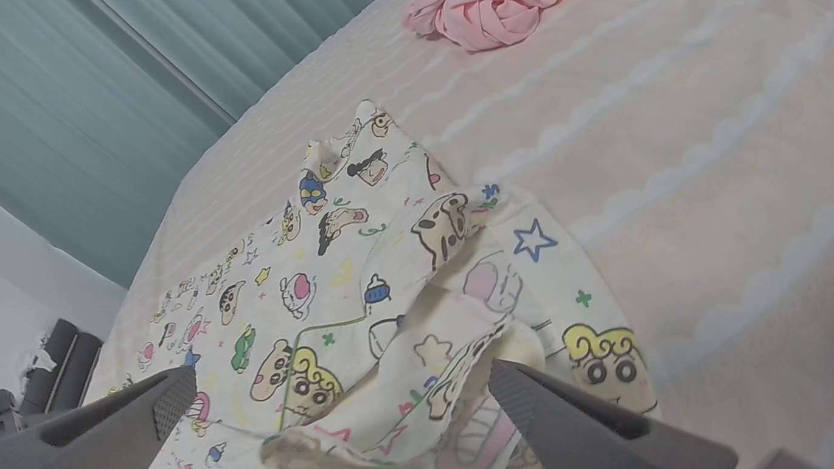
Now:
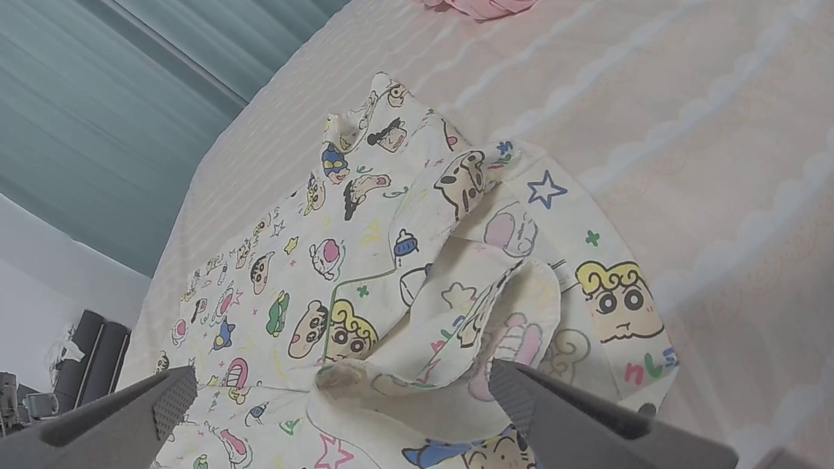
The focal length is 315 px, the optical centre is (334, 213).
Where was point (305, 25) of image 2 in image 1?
[299, 47]
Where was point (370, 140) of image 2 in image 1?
[350, 171]
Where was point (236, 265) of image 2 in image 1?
[207, 291]
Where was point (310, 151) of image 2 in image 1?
[289, 177]
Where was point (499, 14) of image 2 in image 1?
[491, 46]
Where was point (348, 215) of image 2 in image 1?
[322, 250]
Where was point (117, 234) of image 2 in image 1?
[96, 244]
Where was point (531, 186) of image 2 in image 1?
[517, 234]
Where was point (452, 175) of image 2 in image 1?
[431, 219]
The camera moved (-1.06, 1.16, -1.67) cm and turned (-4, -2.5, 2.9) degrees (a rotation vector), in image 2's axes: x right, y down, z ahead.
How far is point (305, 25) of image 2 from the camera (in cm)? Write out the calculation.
In image 1: (299, 47)
Lens distortion: too large to triangulate
Depth ≈ 127.7 cm
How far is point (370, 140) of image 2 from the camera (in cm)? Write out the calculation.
In image 1: (350, 171)
Lens distortion: small
Corrected for the turn = (350, 171) rotated by (4, 2.5, -2.9) degrees = (361, 147)
Disparity in x = 361 - 370 = -9 px, too small to triangulate
Depth ≈ 32.9 cm
